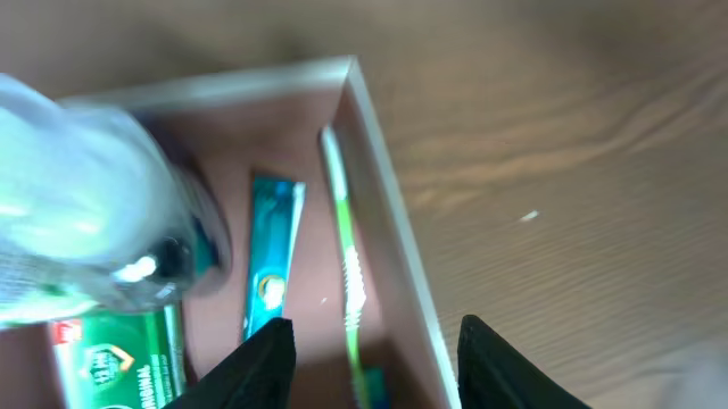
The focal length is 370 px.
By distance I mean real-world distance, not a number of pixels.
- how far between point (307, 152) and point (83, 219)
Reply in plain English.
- distance from point (307, 152) to point (83, 219) is roughly 16.4 cm
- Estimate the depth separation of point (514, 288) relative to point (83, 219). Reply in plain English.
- The difference in camera distance, point (514, 288) minus point (83, 219), is 17.3 cm.
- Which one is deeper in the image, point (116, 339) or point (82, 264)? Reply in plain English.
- Of the pair point (82, 264) and point (116, 339), the one farther out is point (116, 339).
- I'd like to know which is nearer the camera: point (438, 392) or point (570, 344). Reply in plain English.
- From the camera's viewpoint, the closer of point (438, 392) and point (570, 344) is point (438, 392).
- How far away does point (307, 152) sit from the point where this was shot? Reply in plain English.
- The range from the camera to point (307, 152) is 25.4 cm.
